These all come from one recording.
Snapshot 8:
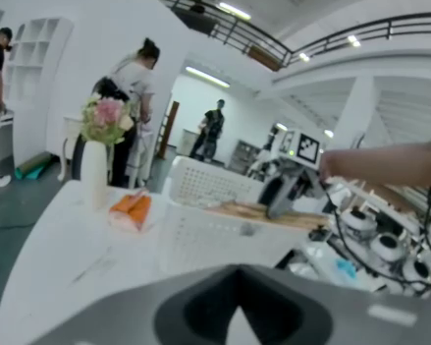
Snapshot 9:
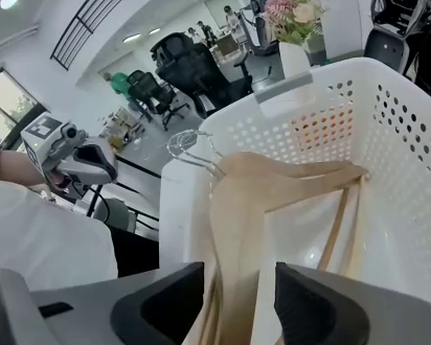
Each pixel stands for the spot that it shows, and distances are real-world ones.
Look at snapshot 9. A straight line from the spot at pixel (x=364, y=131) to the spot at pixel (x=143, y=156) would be 3.26 meters long.
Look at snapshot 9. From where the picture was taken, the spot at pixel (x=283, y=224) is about 0.28 meters away.
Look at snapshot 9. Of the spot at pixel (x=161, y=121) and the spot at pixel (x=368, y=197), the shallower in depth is the spot at pixel (x=368, y=197).
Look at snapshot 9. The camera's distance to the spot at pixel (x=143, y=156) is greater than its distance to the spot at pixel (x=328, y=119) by 2.80 meters.
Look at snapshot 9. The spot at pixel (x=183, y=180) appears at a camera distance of 0.55 meters.
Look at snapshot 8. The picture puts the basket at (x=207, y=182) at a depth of 0.48 meters.
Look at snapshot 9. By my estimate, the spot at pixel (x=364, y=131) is 0.19 meters from the camera.
